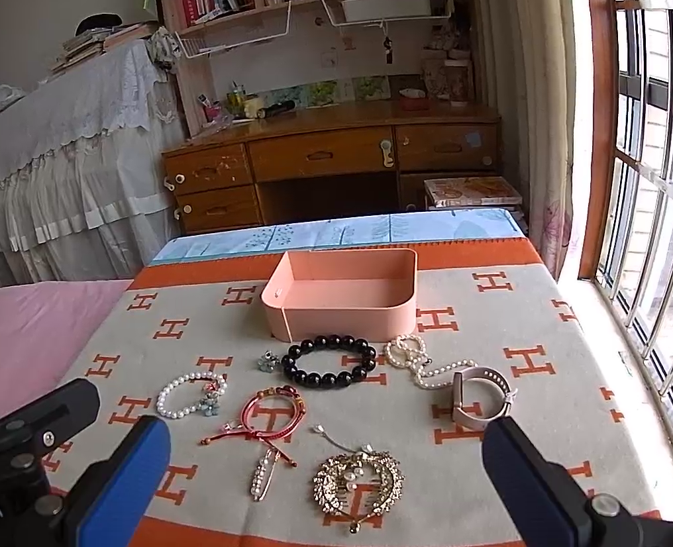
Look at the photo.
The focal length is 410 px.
Prompt: Tell me the distance from the viewpoint to the point at (122, 4). Use m. Digits only.
Response: 1.35

Prompt: Between the point at (228, 206) and the point at (24, 271), how far is it in m? Digits only.
Response: 1.20

Prompt: Tell me how far into the scene the point at (228, 206) sits, measured from the camera. Use m. Digits only.
Response: 1.45

Prompt: How far is the point at (334, 222) from where the picture was taken in m? Digits only.
Response: 0.73

